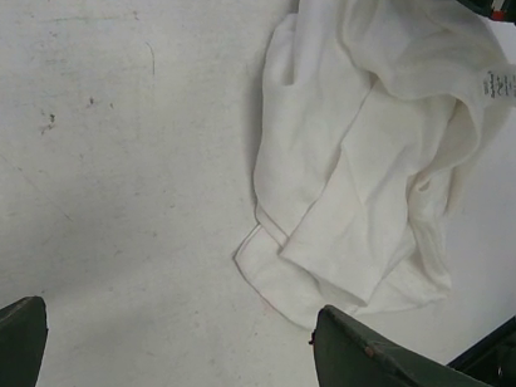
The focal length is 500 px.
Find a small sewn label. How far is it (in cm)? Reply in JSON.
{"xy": [502, 87], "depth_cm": 32.1}
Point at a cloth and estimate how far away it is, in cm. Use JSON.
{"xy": [382, 114], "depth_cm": 33.7}
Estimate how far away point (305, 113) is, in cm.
30.7
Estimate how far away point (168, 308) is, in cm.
29.1
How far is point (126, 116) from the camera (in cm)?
27.2
